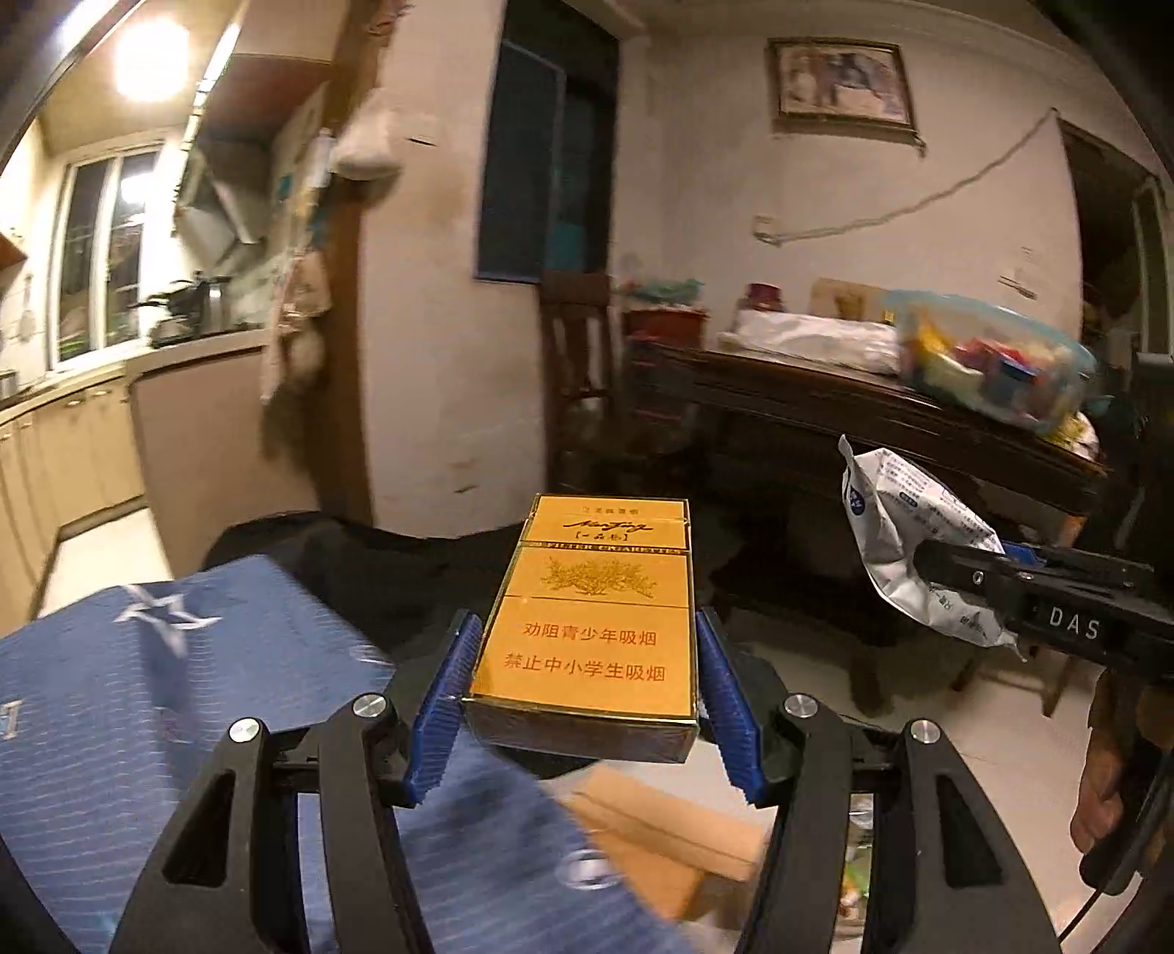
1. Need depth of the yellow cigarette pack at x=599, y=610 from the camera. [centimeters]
The camera is 11.3 centimeters from the yellow cigarette pack at x=599, y=610.
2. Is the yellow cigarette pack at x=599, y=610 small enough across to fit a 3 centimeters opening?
No
